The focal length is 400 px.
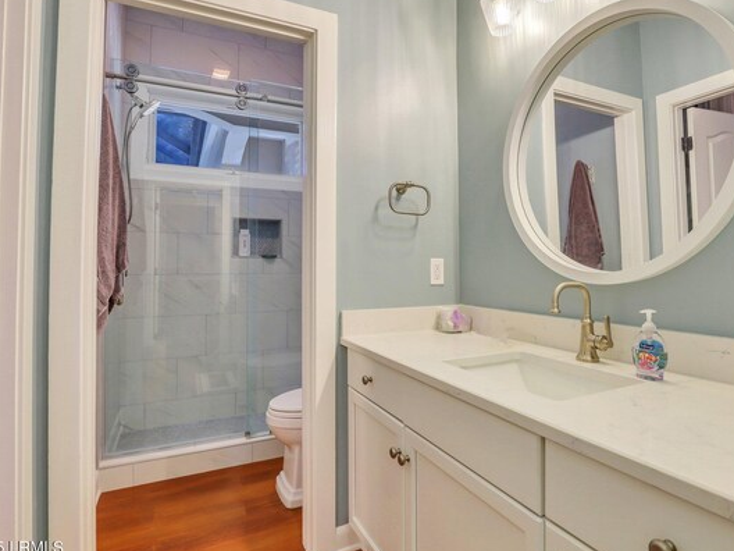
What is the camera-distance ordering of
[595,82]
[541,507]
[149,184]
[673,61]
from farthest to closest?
[149,184] → [595,82] → [673,61] → [541,507]

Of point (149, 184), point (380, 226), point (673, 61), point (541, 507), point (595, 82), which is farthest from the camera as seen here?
point (149, 184)

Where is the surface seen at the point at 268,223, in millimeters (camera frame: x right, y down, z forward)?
(-638, -344, 2717)

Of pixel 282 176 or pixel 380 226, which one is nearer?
pixel 380 226

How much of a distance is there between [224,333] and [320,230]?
4.64 ft

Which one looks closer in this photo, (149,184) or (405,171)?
(405,171)

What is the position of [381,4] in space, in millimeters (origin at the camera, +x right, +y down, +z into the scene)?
(65, -1105, 1648)

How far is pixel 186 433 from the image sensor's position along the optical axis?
2.39 m

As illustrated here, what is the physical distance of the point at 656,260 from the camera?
0.99m

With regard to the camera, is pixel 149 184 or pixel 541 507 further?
pixel 149 184

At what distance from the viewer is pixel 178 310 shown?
251 centimetres

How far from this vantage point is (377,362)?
1.29m

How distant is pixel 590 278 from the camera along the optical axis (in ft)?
3.78

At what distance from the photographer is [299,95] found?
2791 millimetres

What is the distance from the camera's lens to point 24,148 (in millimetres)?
1107

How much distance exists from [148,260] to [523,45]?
2.23 meters

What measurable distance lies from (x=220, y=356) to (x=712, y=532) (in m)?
2.52

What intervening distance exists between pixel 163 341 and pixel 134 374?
0.75 ft

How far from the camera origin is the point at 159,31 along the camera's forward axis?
8.49 feet

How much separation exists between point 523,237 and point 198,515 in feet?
5.92

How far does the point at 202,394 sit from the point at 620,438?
244 centimetres

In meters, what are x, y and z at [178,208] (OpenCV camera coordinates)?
(-1.12, -0.41, 2.52)

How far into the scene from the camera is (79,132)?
1256 mm
